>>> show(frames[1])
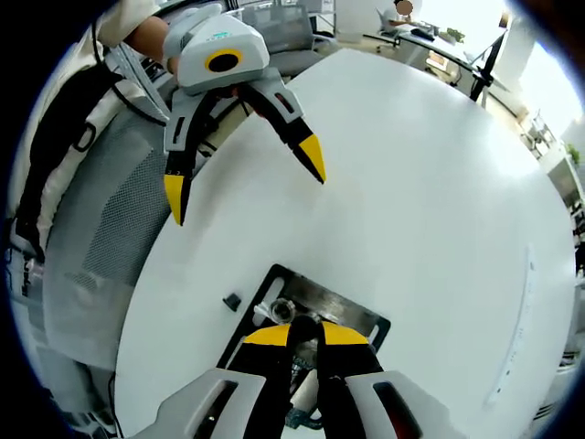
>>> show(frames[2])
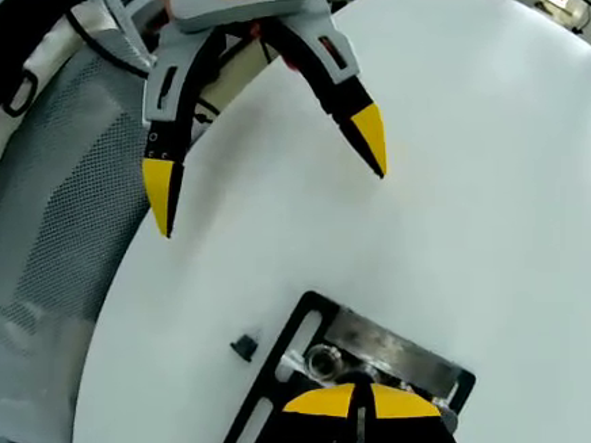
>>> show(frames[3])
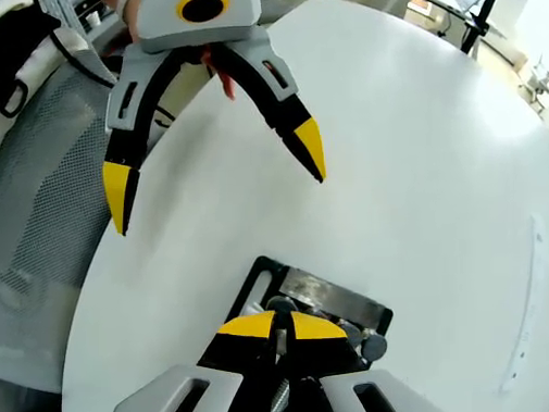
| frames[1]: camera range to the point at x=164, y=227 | 23.0 centimetres |
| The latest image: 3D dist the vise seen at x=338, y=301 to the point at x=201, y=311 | 12.3 centimetres |
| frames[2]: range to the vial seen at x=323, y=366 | 13.6 centimetres |
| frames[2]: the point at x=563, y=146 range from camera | 20.0 centimetres |
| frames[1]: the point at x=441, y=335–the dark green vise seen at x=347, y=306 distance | 14.2 centimetres |
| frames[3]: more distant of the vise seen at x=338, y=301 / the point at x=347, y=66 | the point at x=347, y=66 |
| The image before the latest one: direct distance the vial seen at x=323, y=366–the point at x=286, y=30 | 19.8 centimetres |
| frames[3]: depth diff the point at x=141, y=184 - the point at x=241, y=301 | 4.6 centimetres |
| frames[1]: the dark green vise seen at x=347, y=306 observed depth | 14.3 centimetres |
